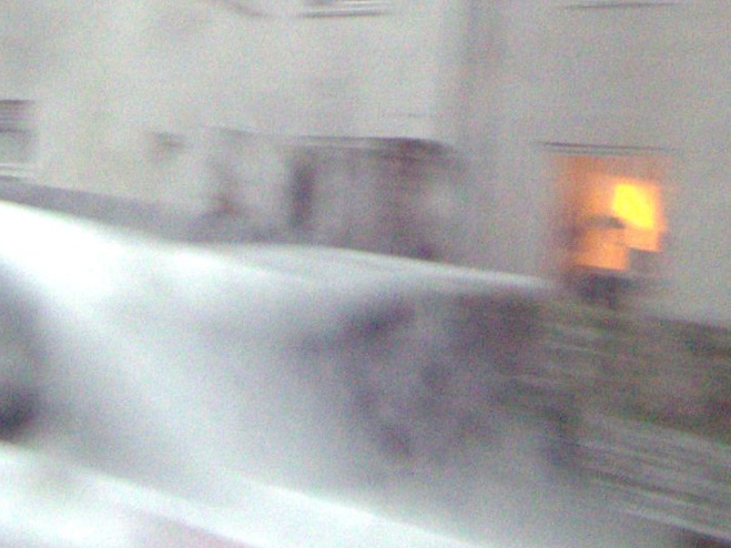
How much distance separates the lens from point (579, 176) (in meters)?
12.5

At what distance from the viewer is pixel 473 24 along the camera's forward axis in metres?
13.0

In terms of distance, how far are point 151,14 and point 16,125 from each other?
2002mm

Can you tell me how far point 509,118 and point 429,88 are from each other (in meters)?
1.12

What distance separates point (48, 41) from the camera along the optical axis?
12.1m

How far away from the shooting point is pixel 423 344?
94.5 inches

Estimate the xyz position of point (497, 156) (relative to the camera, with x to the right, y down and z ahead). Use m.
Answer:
(1.52, -1.33, 12.80)

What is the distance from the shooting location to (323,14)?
14.1 metres

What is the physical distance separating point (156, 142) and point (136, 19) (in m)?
1.39

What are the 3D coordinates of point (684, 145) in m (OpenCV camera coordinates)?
(2.49, -0.97, 8.69)

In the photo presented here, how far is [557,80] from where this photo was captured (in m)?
12.4

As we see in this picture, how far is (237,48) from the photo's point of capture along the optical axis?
1393cm

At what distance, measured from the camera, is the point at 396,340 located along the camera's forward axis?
7.62ft

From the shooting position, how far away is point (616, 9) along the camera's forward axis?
12.1 m

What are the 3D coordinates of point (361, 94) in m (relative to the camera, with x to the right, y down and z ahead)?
(-0.08, -2.18, 13.71)

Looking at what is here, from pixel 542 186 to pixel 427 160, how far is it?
1.42 meters

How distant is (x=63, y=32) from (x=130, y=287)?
10.8m
